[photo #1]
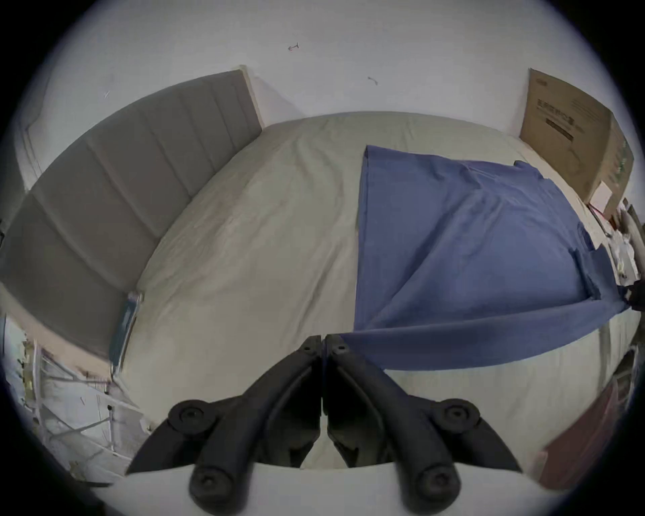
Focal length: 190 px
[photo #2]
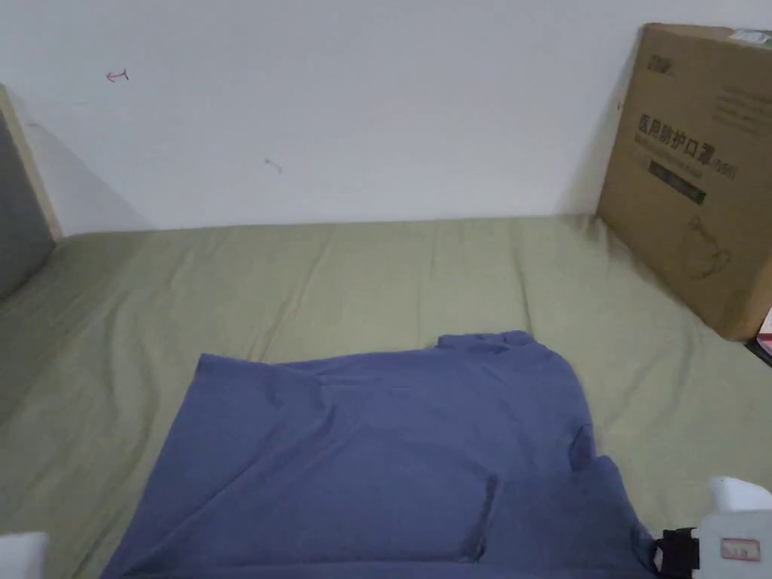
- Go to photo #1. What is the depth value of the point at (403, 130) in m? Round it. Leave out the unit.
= 0.50
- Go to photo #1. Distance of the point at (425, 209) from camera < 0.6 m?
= yes
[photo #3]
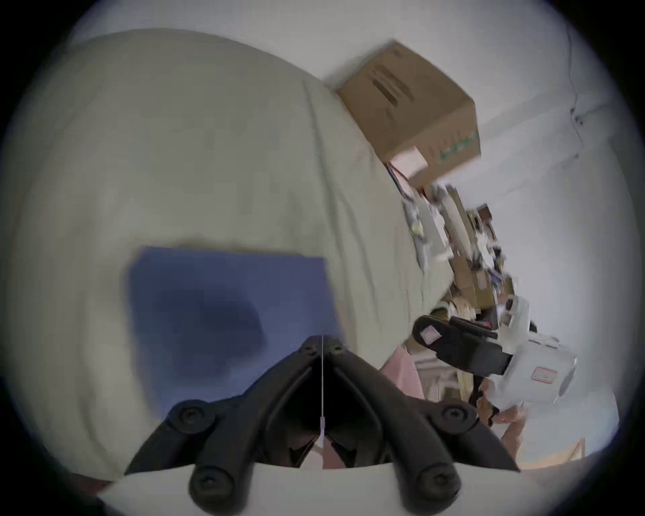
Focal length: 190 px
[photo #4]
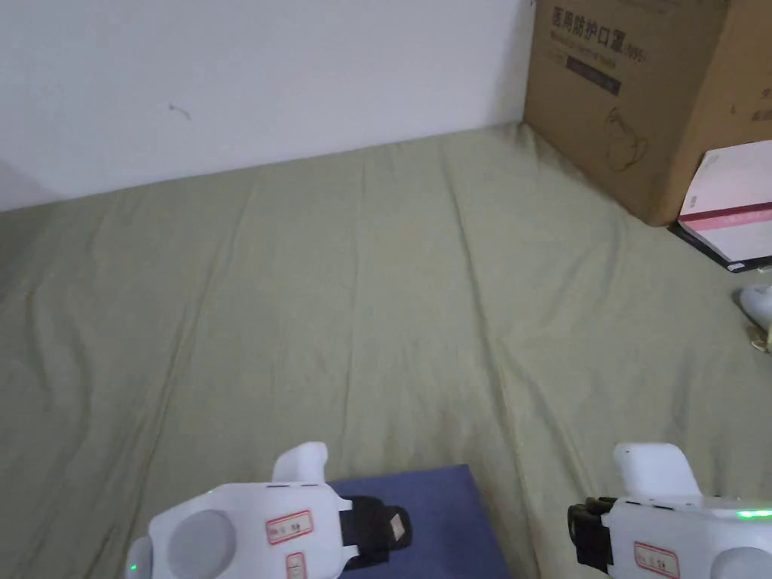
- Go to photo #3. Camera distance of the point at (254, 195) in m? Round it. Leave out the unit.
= 0.24
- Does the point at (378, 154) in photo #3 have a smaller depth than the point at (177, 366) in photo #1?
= no
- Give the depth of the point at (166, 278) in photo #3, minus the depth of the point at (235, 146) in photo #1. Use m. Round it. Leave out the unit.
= -0.49
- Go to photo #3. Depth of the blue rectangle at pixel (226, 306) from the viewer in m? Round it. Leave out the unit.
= 0.16
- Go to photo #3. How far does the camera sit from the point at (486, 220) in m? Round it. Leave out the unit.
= 1.97
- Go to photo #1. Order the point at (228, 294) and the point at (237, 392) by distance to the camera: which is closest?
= point at (237, 392)
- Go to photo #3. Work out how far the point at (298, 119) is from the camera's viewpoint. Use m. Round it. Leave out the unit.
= 0.40
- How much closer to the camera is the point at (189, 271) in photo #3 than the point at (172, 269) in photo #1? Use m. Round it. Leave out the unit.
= 0.14
